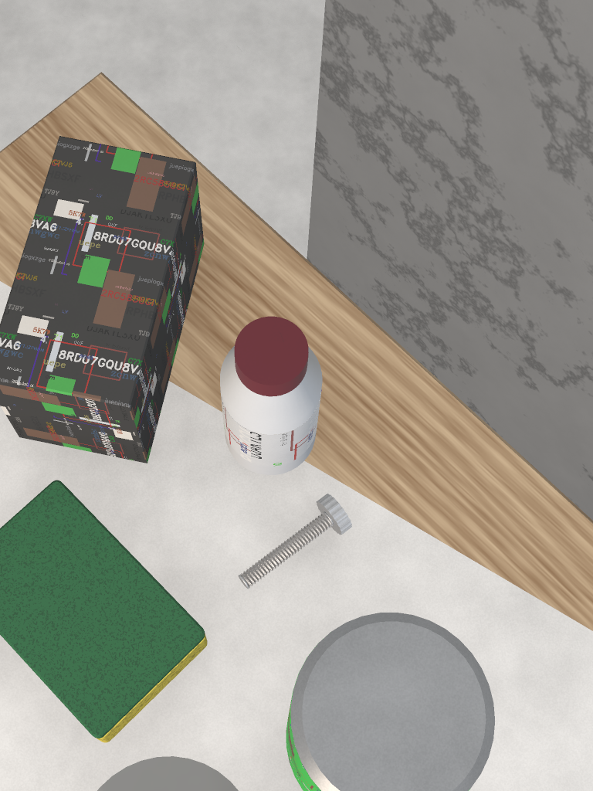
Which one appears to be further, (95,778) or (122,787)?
(95,778)

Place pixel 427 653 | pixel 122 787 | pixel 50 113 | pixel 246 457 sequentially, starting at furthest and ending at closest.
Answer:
1. pixel 50 113
2. pixel 246 457
3. pixel 427 653
4. pixel 122 787

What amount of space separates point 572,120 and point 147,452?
325 millimetres

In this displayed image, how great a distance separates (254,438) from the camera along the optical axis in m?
0.531

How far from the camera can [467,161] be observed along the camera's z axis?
828 millimetres

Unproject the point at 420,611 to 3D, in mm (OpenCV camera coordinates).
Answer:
(57, 99, 560)

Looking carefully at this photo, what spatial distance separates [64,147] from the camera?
0.546 m

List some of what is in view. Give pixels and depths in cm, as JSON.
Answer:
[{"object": "sponge", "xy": [89, 613], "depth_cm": 52.6}, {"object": "bolt", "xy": [300, 538], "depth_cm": 55.8}]

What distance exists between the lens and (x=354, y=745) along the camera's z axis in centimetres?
43.2

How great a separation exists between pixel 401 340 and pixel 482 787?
0.653 meters

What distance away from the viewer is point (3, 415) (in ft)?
1.927

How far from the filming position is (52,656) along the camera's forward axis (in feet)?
1.703

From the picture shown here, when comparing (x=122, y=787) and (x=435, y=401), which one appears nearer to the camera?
(x=122, y=787)

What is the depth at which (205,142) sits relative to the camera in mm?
1653

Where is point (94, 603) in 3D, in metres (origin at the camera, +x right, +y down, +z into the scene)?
(-0.087, 0.090, 0.527)

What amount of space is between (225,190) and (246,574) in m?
0.205

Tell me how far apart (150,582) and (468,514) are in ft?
0.505

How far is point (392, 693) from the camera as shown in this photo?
0.439m
